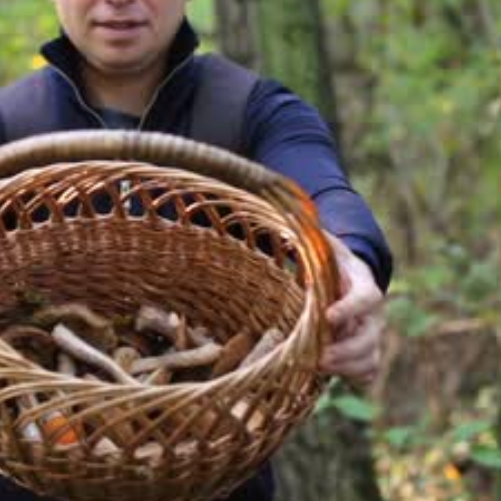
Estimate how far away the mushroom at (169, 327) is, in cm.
243.8
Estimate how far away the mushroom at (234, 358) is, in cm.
226.4
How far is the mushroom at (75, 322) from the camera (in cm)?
238.9
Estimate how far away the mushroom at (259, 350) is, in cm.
212.7
